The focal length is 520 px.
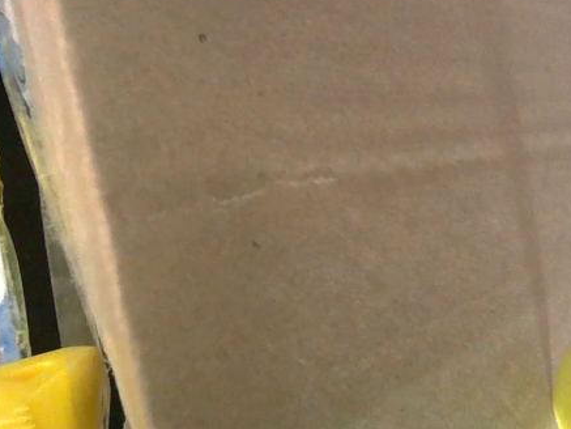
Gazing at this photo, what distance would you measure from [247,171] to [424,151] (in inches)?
1.59

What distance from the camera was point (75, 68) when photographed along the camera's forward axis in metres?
0.065

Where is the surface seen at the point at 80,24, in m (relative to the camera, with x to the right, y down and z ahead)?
(-0.026, -0.024, 0.066)

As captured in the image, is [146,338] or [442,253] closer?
[146,338]

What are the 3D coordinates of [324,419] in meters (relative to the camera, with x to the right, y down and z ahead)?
(0.006, 0.032, 0.081)

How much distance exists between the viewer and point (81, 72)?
0.065 metres

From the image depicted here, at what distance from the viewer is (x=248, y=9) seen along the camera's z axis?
0.266 ft

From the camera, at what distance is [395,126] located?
0.096 meters

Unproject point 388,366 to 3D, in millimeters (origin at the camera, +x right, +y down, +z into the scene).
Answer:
(18, 26, 89)

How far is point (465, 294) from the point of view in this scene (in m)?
0.102

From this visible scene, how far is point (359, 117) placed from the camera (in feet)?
0.301

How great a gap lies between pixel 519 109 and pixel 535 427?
0.237ft

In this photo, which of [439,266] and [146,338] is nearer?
[146,338]

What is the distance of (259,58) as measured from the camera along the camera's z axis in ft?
0.267

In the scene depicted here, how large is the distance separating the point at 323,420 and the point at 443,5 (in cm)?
8.9

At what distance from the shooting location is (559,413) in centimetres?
9.2

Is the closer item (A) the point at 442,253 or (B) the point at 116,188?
(B) the point at 116,188

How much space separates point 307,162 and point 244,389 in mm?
36

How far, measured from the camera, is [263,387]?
0.075 meters

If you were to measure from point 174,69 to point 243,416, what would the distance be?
4.9 cm

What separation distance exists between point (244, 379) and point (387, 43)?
0.067 m
